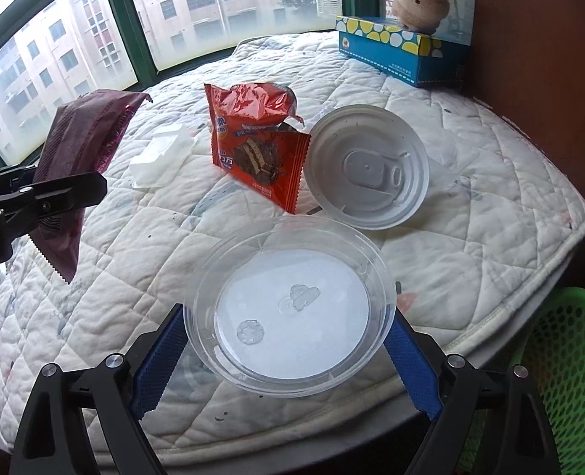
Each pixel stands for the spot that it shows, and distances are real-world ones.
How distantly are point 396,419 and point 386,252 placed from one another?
109mm

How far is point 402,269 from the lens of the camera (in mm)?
160

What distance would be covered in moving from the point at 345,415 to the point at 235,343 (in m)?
0.068

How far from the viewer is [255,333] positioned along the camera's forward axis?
4.49 inches

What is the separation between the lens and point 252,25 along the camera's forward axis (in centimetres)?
51.7

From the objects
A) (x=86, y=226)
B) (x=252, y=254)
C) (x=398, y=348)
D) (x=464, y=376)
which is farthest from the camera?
(x=86, y=226)

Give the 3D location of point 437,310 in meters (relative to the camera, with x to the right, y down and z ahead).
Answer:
(0.090, 0.045, 0.138)

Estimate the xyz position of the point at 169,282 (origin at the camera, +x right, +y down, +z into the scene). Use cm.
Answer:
(-9.1, 3.4, 17.5)

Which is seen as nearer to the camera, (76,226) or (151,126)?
(76,226)

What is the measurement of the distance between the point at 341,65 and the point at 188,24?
16.93 inches

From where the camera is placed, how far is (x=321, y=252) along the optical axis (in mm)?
140

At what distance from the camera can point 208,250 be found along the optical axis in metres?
0.189

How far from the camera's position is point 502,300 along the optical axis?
13.0cm

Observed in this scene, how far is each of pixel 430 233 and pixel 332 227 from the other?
0.083 m

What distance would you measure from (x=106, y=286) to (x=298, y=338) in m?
0.177

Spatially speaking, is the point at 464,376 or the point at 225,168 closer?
the point at 464,376

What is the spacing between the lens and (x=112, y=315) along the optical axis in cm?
16.2

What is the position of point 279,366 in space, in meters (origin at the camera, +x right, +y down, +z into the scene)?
(-0.005, 0.057, 0.104)

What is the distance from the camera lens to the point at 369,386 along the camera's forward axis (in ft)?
0.397

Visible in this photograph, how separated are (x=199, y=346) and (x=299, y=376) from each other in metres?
0.048

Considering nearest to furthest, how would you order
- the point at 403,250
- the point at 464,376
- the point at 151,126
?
the point at 464,376, the point at 403,250, the point at 151,126

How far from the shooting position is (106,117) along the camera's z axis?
0.107m

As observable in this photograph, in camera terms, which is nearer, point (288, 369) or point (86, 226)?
point (288, 369)
